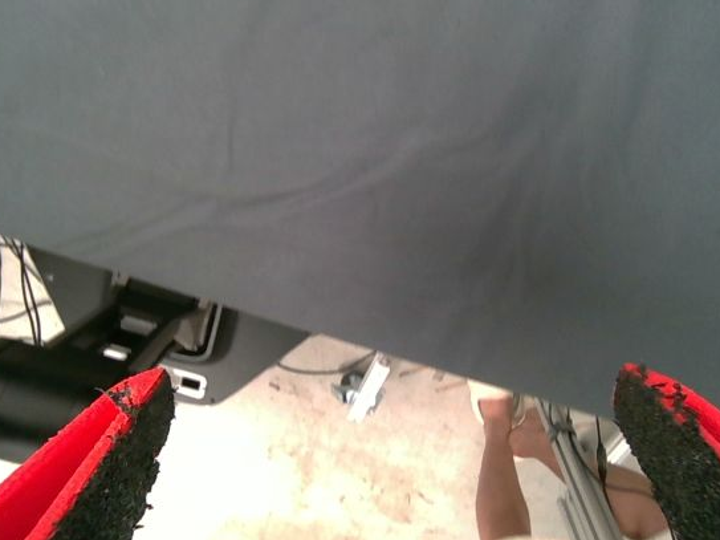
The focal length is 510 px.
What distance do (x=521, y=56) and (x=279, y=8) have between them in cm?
11.8

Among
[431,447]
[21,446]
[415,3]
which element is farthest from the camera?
[431,447]

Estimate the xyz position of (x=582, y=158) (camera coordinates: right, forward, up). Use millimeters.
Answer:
(116, 264, 58)

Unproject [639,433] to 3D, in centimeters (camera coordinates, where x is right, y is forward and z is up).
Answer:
(5.0, 9.2, -2.9)

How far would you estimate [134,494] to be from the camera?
3.23 inches

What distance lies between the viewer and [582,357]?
0.313 m

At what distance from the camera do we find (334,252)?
11.21 inches

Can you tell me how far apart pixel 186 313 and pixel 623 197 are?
755mm

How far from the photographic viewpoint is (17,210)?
0.269 meters

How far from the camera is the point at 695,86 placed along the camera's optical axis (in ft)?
0.824

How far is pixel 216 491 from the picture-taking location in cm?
157.9

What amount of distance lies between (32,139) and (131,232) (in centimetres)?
6.7

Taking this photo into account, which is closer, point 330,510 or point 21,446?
point 21,446

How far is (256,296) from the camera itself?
0.965 ft

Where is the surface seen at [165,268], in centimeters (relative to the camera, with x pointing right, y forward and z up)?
(-11.0, 28.6, 0.1)

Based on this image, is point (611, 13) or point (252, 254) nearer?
point (611, 13)

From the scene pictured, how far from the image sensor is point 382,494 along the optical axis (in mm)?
1633

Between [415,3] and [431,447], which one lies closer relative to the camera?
[415,3]

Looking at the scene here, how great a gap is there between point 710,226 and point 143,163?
0.309 metres

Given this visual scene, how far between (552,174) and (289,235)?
14.4cm

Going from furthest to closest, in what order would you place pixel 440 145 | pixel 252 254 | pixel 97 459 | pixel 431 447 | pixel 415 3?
pixel 431 447 → pixel 252 254 → pixel 440 145 → pixel 415 3 → pixel 97 459

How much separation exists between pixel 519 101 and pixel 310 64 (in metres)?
0.105

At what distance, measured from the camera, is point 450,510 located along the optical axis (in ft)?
5.503
